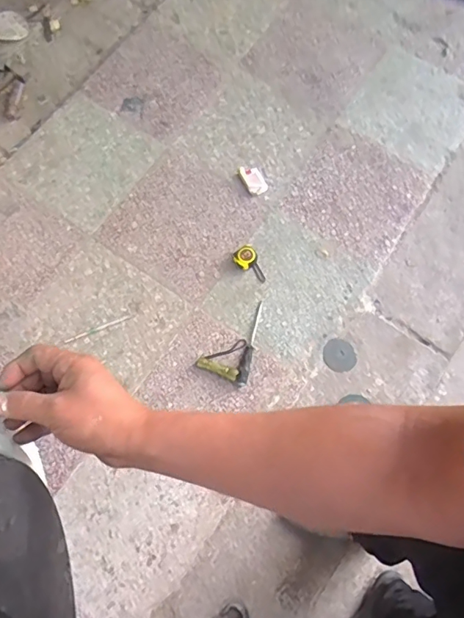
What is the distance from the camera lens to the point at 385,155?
1.588 metres

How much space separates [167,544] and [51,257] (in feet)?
2.880

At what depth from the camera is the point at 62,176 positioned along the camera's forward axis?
154.0 centimetres

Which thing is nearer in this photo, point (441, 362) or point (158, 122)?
point (441, 362)

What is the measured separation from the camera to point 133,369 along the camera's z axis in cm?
136.8

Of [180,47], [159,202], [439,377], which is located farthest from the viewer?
[180,47]

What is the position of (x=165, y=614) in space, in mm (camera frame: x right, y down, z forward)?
(-164, 757, 1200)

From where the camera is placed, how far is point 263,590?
4.014 ft

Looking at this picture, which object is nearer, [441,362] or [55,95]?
[441,362]

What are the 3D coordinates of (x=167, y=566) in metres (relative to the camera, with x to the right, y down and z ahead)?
(-0.162, 0.650, 1.222)

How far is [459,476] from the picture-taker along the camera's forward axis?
329mm

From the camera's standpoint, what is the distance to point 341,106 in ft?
5.411

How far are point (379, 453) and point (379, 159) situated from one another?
4.625 feet

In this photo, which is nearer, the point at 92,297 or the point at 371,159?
the point at 92,297

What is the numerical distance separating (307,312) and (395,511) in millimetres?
1072

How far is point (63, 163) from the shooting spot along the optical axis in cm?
155.6

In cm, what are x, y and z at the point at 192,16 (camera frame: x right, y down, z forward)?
(-14.5, -108.0, 179.0)

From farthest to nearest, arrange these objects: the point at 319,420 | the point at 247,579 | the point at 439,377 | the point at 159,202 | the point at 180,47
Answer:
the point at 180,47, the point at 159,202, the point at 439,377, the point at 247,579, the point at 319,420

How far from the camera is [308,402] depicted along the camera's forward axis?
1363mm

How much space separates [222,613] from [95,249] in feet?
3.437

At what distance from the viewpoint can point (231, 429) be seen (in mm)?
405

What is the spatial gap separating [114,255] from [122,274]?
2.77 inches

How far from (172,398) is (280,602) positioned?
57.8 centimetres
